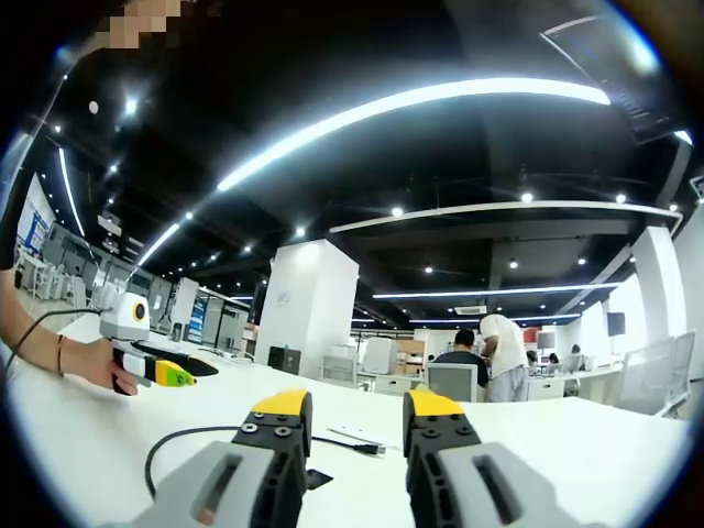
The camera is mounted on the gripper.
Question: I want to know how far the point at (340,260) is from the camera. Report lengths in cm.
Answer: 356.5 cm

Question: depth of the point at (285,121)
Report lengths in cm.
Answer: 190.9 cm

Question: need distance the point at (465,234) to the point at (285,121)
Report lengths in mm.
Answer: 2794 mm

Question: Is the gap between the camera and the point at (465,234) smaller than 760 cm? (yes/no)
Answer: Yes

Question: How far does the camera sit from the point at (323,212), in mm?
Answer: 3323 mm

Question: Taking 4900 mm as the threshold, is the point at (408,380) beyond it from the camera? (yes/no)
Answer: No

